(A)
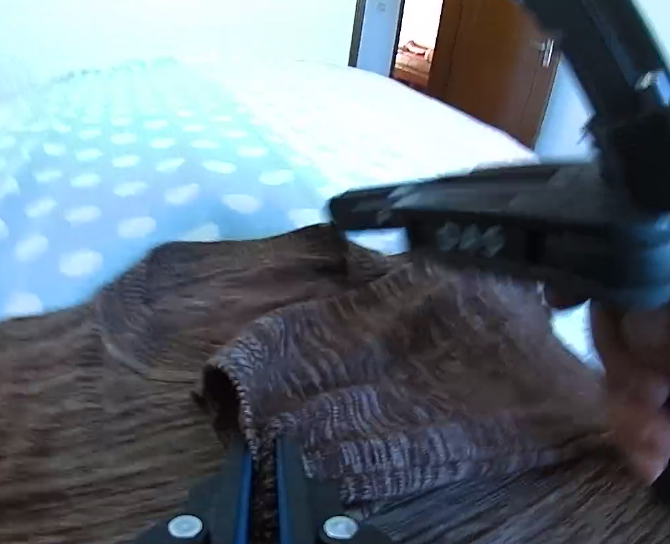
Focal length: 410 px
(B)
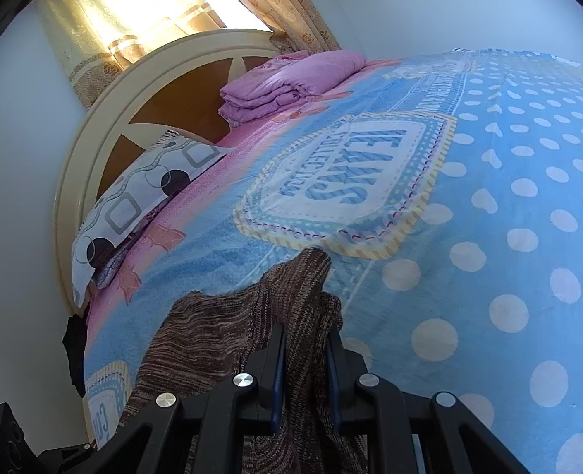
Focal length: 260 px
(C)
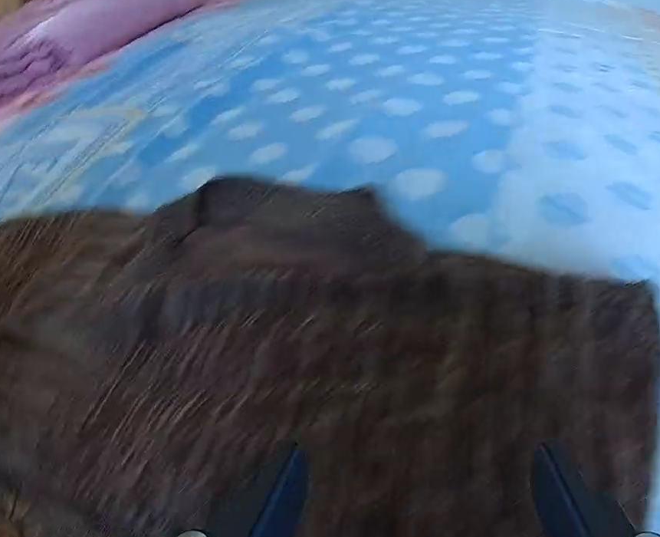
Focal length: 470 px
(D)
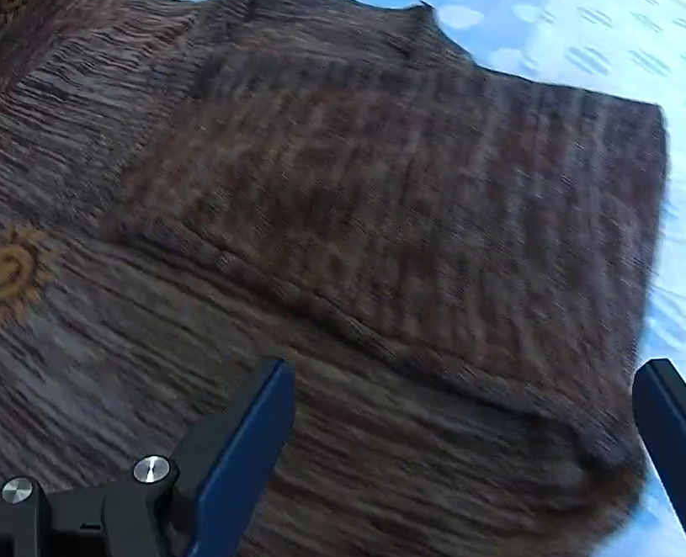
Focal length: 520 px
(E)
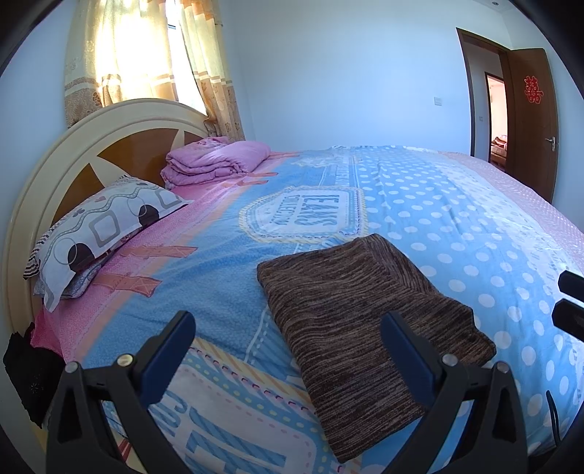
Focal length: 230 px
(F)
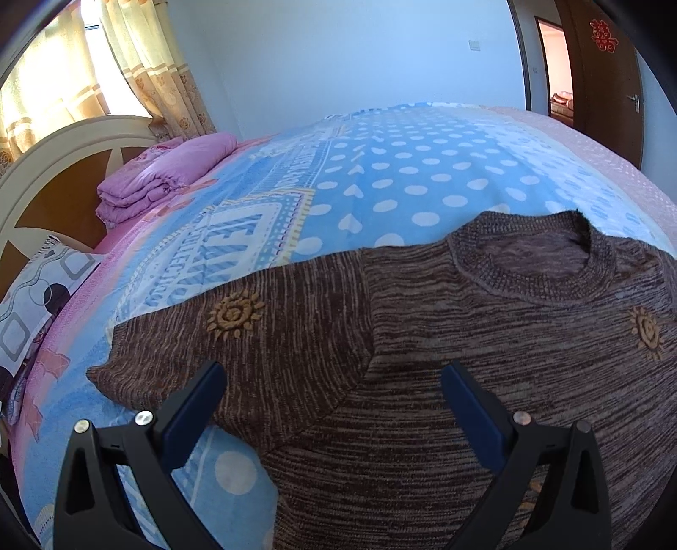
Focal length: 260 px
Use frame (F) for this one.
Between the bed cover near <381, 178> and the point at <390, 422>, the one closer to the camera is the point at <390, 422>.
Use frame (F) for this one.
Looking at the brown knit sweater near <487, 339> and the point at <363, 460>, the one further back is the brown knit sweater near <487, 339>.
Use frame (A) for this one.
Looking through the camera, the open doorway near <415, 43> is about 4133 mm away.
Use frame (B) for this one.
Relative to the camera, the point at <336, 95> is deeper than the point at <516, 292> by 542 mm.
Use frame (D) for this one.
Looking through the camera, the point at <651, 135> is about 209 mm away.
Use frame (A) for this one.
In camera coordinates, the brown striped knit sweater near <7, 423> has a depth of 136 mm.
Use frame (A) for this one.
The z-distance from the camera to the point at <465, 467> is 167 mm.
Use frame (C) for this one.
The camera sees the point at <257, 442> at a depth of 164 mm.
